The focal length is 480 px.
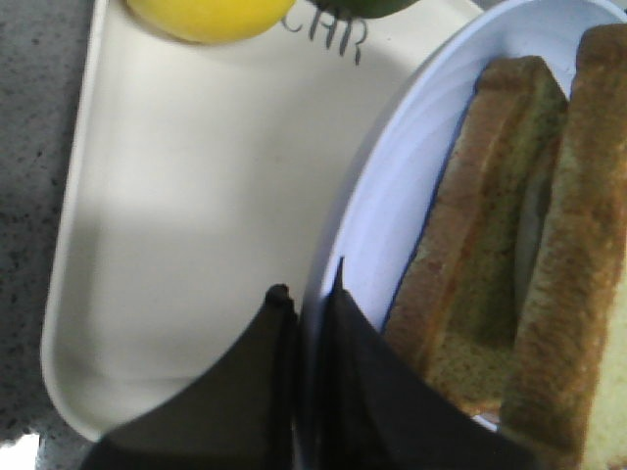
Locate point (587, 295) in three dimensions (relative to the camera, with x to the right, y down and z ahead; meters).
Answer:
(0.064, 0.019, 0.113)

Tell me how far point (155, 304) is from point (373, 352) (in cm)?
11.0

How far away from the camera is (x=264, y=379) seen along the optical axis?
77 mm

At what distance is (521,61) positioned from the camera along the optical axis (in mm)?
156

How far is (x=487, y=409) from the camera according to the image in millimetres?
142

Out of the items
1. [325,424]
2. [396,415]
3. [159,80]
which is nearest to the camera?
[396,415]

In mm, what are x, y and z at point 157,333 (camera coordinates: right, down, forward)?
(-56, 43, 173)

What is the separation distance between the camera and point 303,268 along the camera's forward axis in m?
0.222

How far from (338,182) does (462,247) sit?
0.111m

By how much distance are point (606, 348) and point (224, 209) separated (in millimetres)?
141

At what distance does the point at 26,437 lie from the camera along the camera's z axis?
0.142m

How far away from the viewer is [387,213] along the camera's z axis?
14.9cm

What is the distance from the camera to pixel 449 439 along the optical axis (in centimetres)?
6.2

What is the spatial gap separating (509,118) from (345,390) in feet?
0.353

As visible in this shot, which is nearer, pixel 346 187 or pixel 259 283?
pixel 346 187

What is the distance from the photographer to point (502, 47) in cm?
16.3

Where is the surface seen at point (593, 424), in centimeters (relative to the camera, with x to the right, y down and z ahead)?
(6.2, 4.7, 10.7)

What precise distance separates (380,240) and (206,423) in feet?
0.307

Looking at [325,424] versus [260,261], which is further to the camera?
[260,261]

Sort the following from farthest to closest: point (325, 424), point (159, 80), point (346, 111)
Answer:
point (346, 111), point (159, 80), point (325, 424)

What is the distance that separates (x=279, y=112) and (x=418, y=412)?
177 mm

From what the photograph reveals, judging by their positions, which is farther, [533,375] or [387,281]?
[387,281]

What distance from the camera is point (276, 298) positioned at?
0.358 ft
